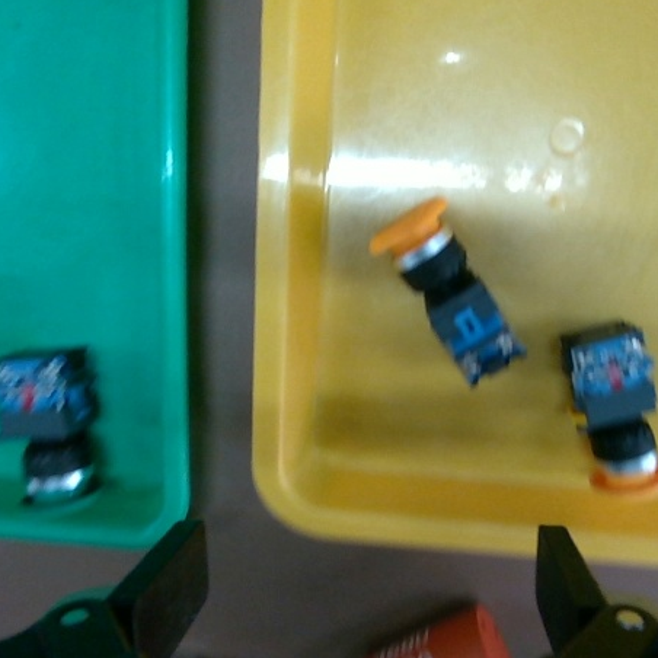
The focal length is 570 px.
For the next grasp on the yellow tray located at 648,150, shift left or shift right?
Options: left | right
right
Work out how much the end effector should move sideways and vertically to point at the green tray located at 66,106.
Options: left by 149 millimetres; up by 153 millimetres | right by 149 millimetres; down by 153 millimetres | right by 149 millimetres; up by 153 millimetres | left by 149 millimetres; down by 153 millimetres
left by 149 millimetres; up by 153 millimetres
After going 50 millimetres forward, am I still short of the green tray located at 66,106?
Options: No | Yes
Yes
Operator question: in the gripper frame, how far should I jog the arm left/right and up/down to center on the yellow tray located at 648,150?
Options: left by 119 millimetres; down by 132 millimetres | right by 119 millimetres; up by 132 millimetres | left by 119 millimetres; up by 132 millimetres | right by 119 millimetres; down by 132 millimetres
right by 119 millimetres; up by 132 millimetres
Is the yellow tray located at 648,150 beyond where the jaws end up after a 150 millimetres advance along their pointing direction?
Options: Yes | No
No
